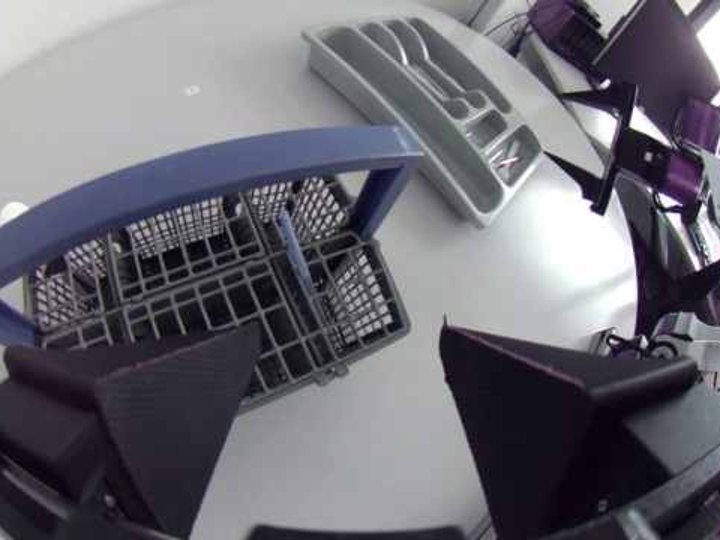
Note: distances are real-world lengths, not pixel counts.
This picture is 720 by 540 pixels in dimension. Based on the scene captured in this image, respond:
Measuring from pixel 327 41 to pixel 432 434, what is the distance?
52.1 centimetres

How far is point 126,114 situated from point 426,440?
1.612 ft

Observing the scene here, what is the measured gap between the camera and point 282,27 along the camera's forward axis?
1.475ft

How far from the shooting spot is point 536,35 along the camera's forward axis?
3.119 ft

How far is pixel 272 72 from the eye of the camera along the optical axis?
1.317 feet

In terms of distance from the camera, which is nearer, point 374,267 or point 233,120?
point 374,267

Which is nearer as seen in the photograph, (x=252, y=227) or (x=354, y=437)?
(x=252, y=227)

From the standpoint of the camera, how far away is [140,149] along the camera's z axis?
30.0 centimetres

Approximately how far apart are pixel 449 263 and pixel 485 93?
35.4 cm

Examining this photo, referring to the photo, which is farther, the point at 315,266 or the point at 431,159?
the point at 431,159

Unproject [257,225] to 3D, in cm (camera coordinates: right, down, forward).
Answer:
(-6.0, -2.5, 19.2)

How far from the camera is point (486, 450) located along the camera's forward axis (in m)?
0.075

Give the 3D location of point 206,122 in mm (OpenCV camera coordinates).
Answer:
(-180, -169, 340)

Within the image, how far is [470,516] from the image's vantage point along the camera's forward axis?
283 millimetres

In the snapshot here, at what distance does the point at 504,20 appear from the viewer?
1039 mm

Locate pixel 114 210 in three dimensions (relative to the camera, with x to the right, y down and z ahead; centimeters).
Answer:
(-6.9, -1.5, 7.6)

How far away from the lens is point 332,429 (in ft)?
0.911

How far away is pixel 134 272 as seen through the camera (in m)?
0.165

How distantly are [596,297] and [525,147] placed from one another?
29.0cm

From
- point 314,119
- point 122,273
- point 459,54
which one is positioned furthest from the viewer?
point 459,54

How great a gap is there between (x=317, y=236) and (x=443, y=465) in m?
0.263

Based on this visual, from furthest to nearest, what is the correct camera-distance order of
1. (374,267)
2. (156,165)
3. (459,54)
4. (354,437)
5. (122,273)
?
(459,54)
(354,437)
(374,267)
(122,273)
(156,165)

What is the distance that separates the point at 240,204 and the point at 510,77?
2.476 feet
